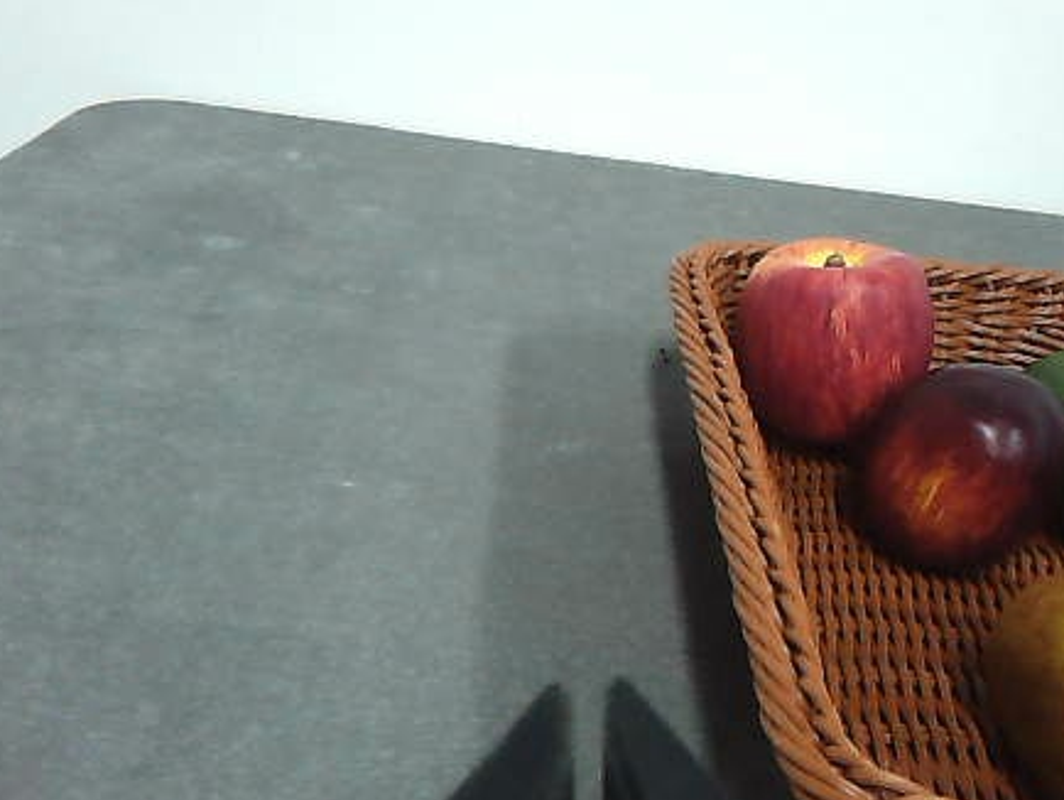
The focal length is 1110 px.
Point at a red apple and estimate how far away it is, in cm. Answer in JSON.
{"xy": [834, 322], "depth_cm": 36.8}
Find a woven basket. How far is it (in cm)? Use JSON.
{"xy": [861, 644], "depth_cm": 31.6}
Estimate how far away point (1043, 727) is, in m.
0.26
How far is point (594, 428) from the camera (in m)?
0.42
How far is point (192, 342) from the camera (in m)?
0.44
